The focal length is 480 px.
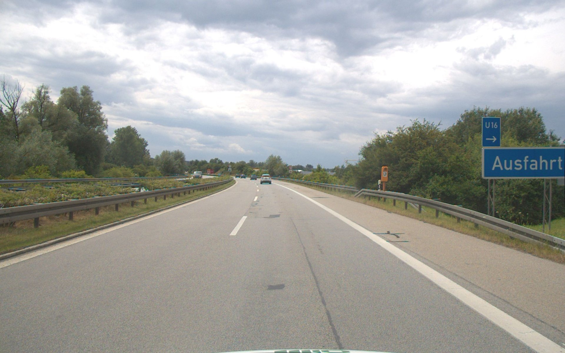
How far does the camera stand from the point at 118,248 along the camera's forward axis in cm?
1044

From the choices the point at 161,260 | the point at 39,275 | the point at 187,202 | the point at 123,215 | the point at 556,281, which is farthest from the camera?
the point at 187,202

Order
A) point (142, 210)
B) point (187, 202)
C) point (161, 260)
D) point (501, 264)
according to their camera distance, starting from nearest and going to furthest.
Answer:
1. point (501, 264)
2. point (161, 260)
3. point (142, 210)
4. point (187, 202)

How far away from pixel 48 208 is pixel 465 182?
2376 cm

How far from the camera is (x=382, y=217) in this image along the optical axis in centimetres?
1804

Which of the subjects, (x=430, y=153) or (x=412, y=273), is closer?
(x=412, y=273)

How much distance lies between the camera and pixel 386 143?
33838mm

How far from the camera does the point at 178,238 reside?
12.1 meters

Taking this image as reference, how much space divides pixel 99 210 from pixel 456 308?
13.0m

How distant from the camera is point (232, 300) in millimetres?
6016

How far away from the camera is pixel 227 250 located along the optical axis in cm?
1000

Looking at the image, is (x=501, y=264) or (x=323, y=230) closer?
(x=501, y=264)

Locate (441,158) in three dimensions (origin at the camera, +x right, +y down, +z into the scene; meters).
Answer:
(9.89, -0.92, 30.43)

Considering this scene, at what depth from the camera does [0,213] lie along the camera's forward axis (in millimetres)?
9392

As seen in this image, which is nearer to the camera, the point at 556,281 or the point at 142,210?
the point at 556,281

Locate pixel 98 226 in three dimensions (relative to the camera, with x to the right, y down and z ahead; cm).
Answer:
(-546, 145, 1374)

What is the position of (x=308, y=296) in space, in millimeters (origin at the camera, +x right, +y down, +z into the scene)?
(272, 1500, 6075)

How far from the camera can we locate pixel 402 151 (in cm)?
3186

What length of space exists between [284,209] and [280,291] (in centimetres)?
1587

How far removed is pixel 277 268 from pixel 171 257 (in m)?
2.29

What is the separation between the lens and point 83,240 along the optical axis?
1172cm

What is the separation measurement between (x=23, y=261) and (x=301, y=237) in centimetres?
623

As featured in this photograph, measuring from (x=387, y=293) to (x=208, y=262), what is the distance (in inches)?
141
